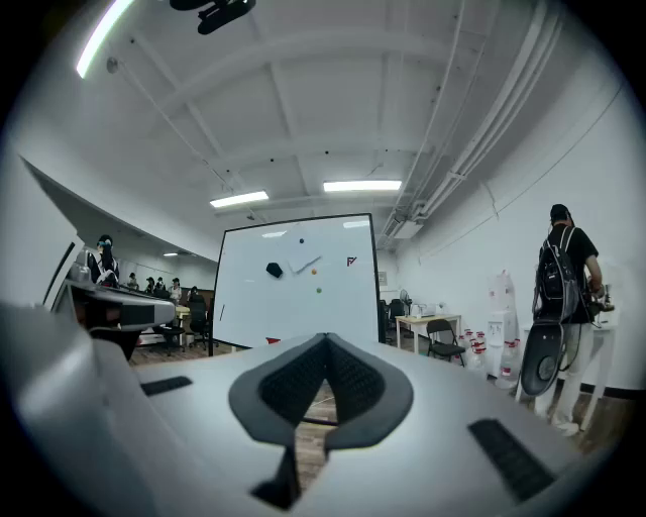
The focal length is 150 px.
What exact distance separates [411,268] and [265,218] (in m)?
4.878

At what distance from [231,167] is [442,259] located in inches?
203.95

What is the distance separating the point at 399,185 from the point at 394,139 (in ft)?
3.055

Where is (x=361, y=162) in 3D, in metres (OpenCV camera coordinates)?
(0.724, -1.963, 2.761)

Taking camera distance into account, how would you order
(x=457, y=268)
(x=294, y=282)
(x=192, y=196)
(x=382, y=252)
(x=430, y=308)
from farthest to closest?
(x=382, y=252)
(x=192, y=196)
(x=430, y=308)
(x=457, y=268)
(x=294, y=282)

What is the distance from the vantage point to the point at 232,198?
248.0cm

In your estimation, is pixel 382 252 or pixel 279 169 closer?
pixel 279 169

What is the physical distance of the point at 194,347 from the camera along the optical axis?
266.1 centimetres

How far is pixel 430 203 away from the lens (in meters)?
2.580

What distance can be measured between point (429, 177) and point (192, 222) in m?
5.944

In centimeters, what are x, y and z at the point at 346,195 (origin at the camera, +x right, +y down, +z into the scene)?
(50.0, -154.0, 354.3)

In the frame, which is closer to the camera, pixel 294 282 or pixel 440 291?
pixel 294 282

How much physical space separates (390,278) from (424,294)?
1.664 meters

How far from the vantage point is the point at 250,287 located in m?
1.008

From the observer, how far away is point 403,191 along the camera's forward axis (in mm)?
2659

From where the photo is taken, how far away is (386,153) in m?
2.509

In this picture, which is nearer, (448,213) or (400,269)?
(448,213)

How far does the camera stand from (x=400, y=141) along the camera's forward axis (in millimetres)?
2194

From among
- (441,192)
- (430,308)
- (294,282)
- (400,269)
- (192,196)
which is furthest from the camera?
(400,269)

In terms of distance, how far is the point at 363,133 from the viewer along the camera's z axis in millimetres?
2165

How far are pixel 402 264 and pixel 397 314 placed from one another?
185.5 centimetres

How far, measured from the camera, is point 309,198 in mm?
3644

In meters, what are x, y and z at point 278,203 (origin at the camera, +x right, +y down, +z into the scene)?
(-1.277, -1.461, 3.817)
